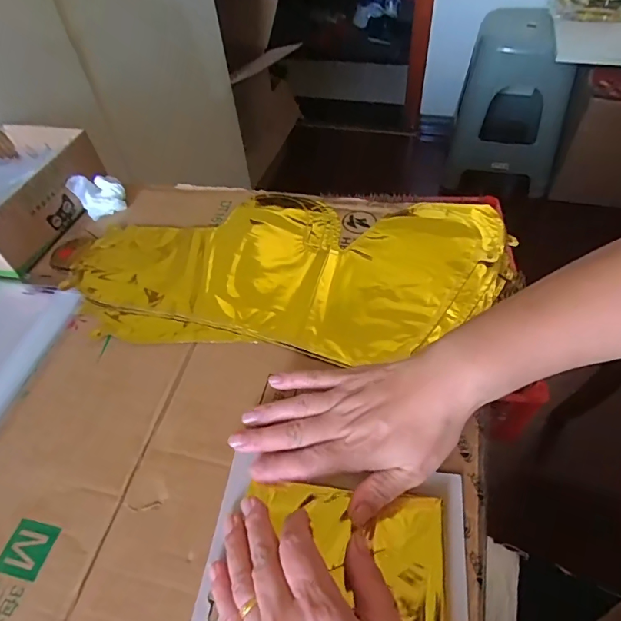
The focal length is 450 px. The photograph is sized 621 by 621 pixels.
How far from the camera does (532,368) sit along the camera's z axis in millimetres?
305

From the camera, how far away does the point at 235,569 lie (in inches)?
10.67

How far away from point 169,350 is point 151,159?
140.8cm

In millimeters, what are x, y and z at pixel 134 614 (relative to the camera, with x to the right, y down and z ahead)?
(-110, 189, 279)

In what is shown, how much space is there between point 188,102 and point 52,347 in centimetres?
126.8

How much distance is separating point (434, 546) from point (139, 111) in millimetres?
1575

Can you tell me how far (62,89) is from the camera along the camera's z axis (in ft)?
4.62

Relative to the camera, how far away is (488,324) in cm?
31.3

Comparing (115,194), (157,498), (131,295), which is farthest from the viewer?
(115,194)

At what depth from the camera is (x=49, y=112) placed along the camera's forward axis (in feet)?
4.78

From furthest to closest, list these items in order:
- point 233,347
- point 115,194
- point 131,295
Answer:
point 115,194, point 131,295, point 233,347

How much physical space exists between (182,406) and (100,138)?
4.831 ft

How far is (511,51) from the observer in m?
1.49

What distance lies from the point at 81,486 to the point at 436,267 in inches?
14.16

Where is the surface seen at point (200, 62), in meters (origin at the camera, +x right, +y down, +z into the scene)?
(-0.325, -0.729, 1.321)

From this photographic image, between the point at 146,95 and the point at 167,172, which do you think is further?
the point at 167,172

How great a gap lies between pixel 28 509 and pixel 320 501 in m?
0.21

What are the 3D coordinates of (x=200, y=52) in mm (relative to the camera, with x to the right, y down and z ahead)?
(-318, -742, 1293)

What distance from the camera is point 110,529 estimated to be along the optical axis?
0.31 m

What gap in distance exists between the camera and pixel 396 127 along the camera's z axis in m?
2.13

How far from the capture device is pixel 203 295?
43.2cm

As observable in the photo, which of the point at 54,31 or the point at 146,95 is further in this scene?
the point at 146,95

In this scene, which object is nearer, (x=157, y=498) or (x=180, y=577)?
(x=180, y=577)
